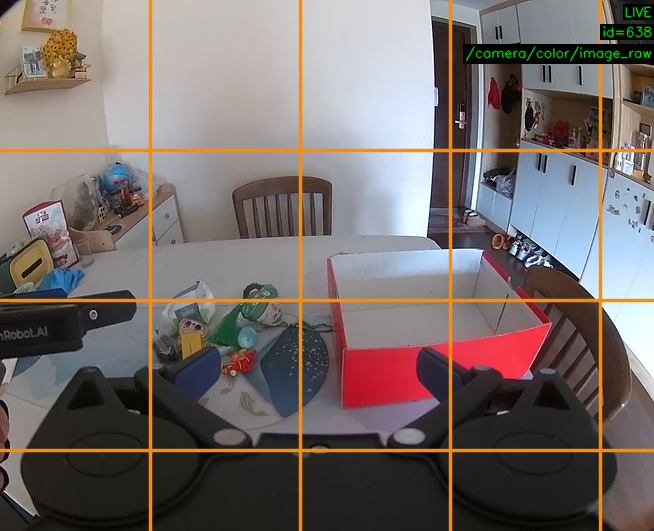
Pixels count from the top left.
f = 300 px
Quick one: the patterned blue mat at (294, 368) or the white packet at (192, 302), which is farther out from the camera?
The white packet
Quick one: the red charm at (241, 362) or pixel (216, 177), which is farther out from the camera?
Pixel (216, 177)
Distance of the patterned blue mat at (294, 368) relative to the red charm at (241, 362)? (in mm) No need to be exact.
78 mm
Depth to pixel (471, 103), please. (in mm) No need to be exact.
2472 mm
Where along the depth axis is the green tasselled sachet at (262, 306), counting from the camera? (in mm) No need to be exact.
484 mm
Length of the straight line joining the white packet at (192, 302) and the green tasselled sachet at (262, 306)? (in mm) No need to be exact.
130 mm
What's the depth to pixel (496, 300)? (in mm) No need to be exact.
443 mm
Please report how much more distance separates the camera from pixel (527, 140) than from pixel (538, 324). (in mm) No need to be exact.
1574 mm
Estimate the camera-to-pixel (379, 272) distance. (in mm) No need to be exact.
499 mm
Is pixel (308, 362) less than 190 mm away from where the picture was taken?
No
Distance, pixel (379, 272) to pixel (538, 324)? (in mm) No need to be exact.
268 mm
